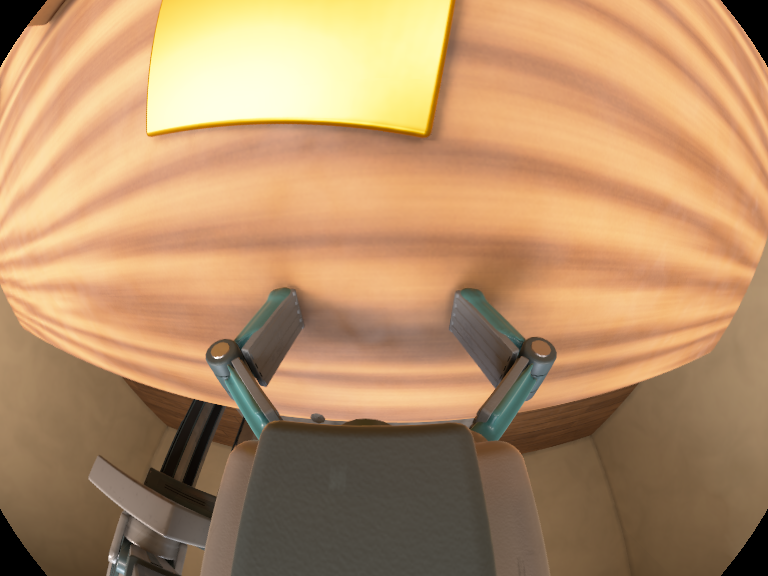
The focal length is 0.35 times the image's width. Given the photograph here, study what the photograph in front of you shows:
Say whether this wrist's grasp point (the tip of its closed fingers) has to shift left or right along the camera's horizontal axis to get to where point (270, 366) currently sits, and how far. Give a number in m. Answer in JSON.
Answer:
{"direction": "left", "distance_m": 0.048}

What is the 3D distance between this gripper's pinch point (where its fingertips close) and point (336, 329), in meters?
0.028

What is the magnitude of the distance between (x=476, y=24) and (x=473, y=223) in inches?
3.34

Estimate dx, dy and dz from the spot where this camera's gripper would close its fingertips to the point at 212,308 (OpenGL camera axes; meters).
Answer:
(-0.101, -0.005, -0.002)

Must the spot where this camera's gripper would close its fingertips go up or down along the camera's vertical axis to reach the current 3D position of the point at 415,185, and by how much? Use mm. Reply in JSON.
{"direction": "up", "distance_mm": 48}

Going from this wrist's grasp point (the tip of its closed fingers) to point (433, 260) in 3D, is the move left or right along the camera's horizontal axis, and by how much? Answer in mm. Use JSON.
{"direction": "right", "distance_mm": 25}

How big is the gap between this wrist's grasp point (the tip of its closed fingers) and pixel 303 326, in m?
0.042

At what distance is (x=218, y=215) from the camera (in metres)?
0.106

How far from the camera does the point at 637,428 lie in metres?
1.426

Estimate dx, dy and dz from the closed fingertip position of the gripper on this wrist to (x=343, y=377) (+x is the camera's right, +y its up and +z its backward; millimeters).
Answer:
(-24, -51, -30)

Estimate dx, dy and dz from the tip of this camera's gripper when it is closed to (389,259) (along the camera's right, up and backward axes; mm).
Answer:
(5, 20, 18)

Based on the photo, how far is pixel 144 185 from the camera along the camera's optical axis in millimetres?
94

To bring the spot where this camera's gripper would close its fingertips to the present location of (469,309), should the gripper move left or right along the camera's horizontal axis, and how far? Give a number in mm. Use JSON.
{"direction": "right", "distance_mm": 40}

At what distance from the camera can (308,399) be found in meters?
0.185

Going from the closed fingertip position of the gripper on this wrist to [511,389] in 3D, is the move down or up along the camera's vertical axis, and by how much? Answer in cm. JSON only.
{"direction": "down", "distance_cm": 2.5}

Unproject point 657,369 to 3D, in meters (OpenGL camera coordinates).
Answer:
(0.312, -0.093, -0.179)

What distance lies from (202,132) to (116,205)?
0.087 meters

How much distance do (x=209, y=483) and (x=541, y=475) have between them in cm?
341.9

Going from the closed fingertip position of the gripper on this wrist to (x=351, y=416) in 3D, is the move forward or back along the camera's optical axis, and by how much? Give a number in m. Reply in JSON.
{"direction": "forward", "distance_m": 0.060}

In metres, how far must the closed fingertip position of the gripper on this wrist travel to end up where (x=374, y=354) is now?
0.036
